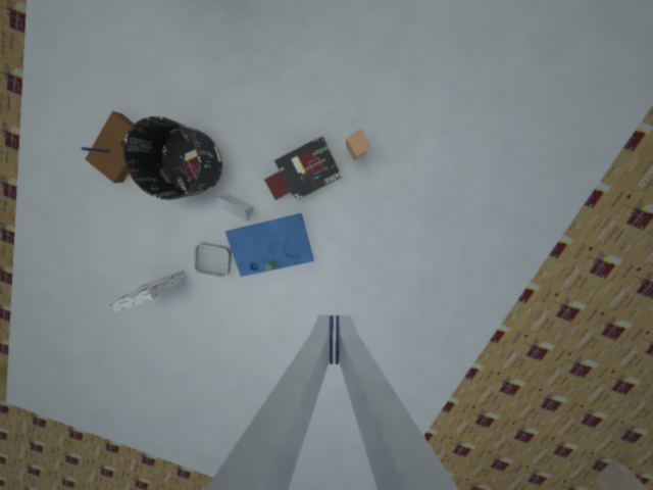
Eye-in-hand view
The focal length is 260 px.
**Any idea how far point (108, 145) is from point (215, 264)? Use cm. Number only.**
29.8

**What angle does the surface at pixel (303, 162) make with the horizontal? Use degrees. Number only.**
8

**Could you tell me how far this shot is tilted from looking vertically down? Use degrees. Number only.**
16

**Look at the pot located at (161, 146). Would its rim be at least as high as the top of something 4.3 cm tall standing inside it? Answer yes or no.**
Yes

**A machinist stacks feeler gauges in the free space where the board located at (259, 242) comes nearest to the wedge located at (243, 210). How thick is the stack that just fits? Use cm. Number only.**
0.8

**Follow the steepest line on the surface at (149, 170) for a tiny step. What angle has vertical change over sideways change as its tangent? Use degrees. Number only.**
88

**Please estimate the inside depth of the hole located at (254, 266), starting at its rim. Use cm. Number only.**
1.2

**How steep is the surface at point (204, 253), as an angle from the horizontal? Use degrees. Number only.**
0

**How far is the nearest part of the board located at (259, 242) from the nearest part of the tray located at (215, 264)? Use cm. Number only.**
0.8

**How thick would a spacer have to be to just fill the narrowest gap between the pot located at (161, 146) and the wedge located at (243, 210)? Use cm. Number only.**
3.0

